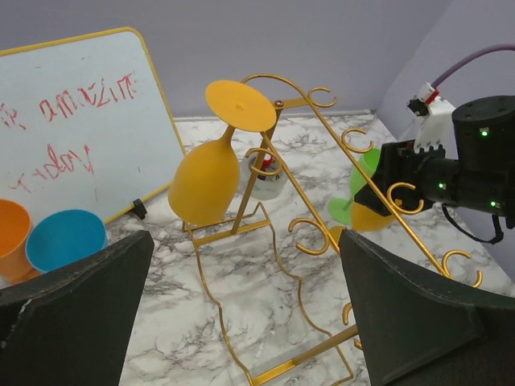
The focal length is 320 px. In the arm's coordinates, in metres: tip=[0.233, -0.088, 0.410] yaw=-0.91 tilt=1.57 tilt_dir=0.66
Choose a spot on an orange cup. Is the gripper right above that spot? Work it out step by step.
Orange cup: at (14, 219)
Where the gripper would land: (182, 384)
Gap right in the image ≈ -0.236 m
Gap up in the image ≈ 0.144 m
Image right, in the arm's axes = (cos(yaw), sin(yaw)) = (cos(-0.91), sin(-0.91)) = (0.614, -0.790)
Image up, in the arm's axes = (-sin(yaw), cos(yaw)) = (0.790, 0.614)
Move = gap right · image right + gap up · image up = -0.236 · (0.614, -0.790) + 0.144 · (0.790, 0.614) = (-0.031, 0.275) m
New position = tip + move = (0.233, -0.088) + (-0.031, 0.275) = (0.202, 0.187) m
Length of the move = √((-0.031)² + 0.275²) = 0.277 m
Lined up (within 0.02 m)? 0.277 ≥ 0.02, so no
